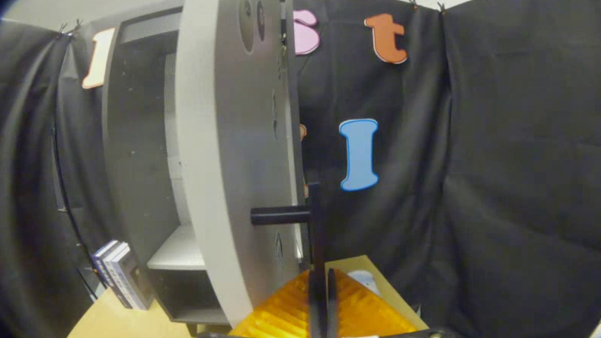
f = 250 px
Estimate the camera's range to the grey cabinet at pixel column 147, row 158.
534 mm

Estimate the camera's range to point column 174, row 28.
379 mm

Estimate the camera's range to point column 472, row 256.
781 mm

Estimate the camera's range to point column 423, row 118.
887 mm

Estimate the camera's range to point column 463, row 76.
787 mm

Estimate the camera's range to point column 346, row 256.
1036 mm

